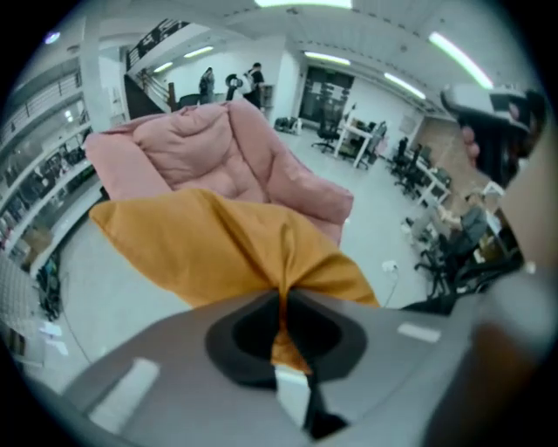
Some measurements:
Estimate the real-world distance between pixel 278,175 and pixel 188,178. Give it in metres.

0.366 metres

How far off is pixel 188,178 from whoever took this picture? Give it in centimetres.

33.9 centimetres

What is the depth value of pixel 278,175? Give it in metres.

0.573 metres

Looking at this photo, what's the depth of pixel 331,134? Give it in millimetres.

2483 millimetres

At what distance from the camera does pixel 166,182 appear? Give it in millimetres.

280 millimetres

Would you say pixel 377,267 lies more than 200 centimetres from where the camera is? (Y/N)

N

